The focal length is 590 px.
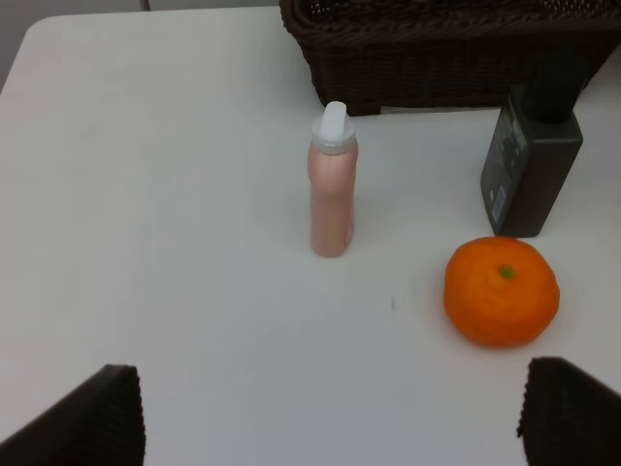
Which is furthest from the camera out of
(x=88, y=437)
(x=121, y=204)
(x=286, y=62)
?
(x=286, y=62)

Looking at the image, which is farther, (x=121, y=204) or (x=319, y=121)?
(x=121, y=204)

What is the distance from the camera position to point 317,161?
367 millimetres

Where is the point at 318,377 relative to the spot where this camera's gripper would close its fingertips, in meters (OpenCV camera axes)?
(-0.001, 0.059, 0.254)

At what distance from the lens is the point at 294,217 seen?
0.456m

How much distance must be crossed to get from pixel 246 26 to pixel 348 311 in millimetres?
343

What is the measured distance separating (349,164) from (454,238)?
0.121 m

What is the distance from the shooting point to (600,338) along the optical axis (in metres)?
0.394

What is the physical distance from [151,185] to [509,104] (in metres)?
0.278

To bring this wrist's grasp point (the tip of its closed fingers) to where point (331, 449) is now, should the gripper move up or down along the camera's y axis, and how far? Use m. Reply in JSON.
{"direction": "down", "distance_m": 0.095}

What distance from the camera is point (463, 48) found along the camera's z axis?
1.513 feet

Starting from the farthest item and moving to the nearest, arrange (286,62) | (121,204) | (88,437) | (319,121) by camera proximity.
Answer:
(286,62)
(121,204)
(319,121)
(88,437)

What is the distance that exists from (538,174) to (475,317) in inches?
4.05

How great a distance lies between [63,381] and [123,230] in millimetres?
121

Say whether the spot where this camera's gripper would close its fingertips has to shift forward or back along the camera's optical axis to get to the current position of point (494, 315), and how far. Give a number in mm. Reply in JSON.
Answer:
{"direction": "forward", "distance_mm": 230}

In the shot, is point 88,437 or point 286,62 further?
point 286,62

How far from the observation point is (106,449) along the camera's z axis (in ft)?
0.337

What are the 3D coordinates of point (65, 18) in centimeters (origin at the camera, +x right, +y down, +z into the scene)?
(-25.6, -22.5, 61.1)

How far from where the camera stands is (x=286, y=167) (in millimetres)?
489

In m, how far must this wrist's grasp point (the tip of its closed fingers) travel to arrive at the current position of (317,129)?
0.255

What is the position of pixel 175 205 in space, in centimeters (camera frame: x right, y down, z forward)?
(-10.9, -2.5, 46.4)

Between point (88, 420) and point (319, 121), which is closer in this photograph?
point (88, 420)

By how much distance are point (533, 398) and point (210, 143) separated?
16.72 inches

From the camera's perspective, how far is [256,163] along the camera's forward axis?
0.491 metres

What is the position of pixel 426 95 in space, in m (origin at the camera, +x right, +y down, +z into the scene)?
(0.097, -0.123, 0.512)

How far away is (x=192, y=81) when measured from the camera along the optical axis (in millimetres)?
553

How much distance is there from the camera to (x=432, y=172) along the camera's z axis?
19.06 inches
